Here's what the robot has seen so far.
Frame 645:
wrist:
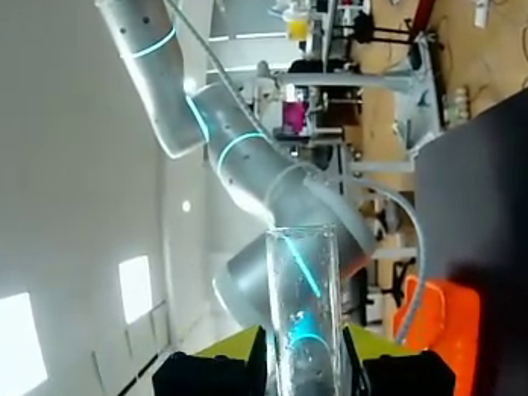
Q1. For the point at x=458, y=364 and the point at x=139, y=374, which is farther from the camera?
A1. point at x=139, y=374

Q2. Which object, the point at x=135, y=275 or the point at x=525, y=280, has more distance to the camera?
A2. point at x=135, y=275

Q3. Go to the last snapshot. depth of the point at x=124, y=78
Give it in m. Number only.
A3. 2.89

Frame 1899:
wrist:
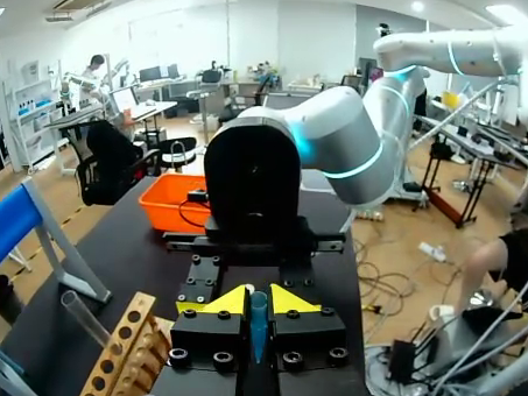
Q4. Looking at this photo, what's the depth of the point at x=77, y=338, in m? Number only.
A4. 0.31

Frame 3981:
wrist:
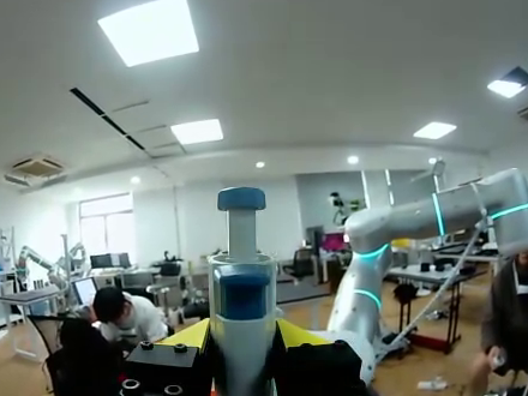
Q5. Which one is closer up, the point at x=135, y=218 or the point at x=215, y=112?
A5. point at x=215, y=112

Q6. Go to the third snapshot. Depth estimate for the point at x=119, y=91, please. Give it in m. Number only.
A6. 1.93

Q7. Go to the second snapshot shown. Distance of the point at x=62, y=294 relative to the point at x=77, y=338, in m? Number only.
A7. 0.13

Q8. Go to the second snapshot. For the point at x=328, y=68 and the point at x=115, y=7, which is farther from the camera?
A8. point at x=328, y=68

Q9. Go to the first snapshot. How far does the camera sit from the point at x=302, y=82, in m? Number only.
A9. 2.21

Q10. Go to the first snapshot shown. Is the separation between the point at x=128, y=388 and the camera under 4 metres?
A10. yes

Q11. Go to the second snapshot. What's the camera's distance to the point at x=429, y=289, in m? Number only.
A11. 1.25

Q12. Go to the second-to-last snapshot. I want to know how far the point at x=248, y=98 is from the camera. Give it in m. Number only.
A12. 3.22

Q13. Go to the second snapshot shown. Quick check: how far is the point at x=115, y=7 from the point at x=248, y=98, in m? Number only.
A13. 3.08

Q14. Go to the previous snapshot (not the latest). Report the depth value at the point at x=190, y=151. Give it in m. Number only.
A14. 1.85

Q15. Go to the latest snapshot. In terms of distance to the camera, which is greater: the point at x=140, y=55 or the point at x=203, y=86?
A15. point at x=203, y=86

